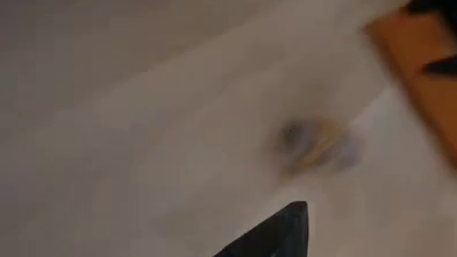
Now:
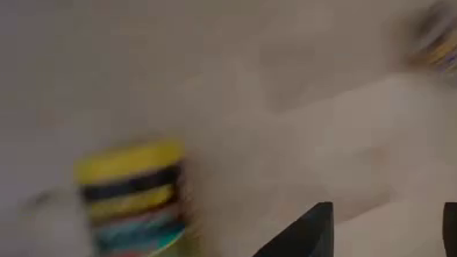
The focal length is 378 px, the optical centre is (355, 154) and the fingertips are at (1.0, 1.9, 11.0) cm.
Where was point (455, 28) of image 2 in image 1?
[319, 133]
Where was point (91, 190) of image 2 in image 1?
out of view
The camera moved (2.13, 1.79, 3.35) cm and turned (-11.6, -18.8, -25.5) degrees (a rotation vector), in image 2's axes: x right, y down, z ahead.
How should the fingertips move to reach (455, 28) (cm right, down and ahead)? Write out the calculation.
In image 1: (319, 133)
Lens distortion: small
Without the rotation = (319, 133) rotated by (11.6, 18.8, 25.5) degrees = (473, 69)
Shift in y = 69 - 28 = 41 px
Pixels from centre = 69 - 154 = -85 px
Depth = (focal length * move down - pixels from centre * move ahead) / shift = (378 * 1.79 - (-85) * 3.35) / 41 = (676.62 - (-284.75)) / 41 = 961.37 / 41 = 23.4 cm
Right of the camera = (x - centre x) * depth / focal length = (455 - 355) * 23.4 / 378 = 6.2 cm
Down from the camera = (y - centre y) * depth / focal length = (28 - 154) * 23.4 / 378 = -7.8 cm
Offset = (right, down, depth) - fingertips = (6.2, -7.8, 23.4) - (1.0, 1.9, 11.0) = (5.2, -9.7, 12.4) cm
Is that point where the fingertips would close? no
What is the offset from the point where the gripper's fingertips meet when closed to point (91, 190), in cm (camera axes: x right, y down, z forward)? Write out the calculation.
In image 1: out of view, so can't triangulate
Depth ~ 18.8 cm
Right of the camera ~ -13.3 cm
Down from the camera ~ 1.8 cm
Offset = (right, down, depth) - fingertips = (-13.3, 1.8, 18.8) - (1.0, 1.9, 11.0) = (-14.3, -0.1, 7.8) cm
Is that point where the fingertips would close? no
